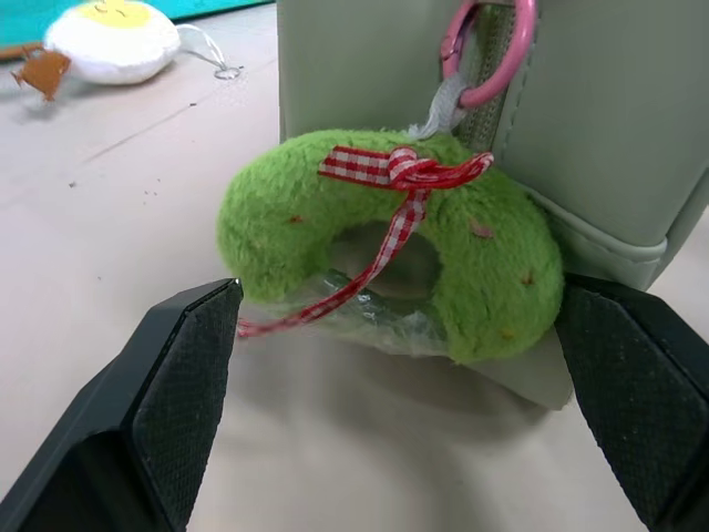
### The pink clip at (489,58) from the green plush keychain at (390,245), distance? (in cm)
4.0 centimeters

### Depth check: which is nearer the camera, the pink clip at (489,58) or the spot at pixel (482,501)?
the pink clip at (489,58)

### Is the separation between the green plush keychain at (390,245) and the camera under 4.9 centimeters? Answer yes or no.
no

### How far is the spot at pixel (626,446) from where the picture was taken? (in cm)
7.3 centimeters

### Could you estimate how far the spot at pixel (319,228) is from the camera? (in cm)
10.0 centimeters

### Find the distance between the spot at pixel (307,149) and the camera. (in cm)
9.5 centimeters

